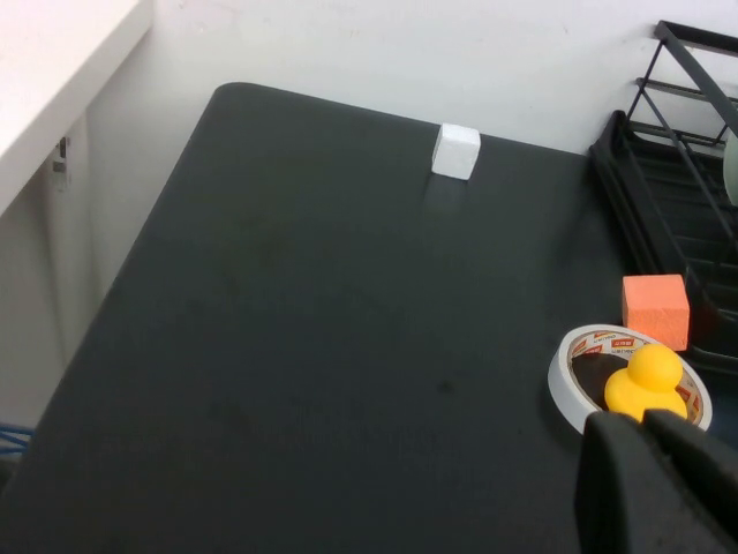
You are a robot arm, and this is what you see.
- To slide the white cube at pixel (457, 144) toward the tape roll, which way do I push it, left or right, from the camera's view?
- Right
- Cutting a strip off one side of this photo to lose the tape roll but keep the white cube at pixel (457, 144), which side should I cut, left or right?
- Right
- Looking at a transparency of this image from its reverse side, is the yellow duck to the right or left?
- Left
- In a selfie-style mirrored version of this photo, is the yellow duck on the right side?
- No
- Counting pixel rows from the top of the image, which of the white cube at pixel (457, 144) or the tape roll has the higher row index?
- The tape roll
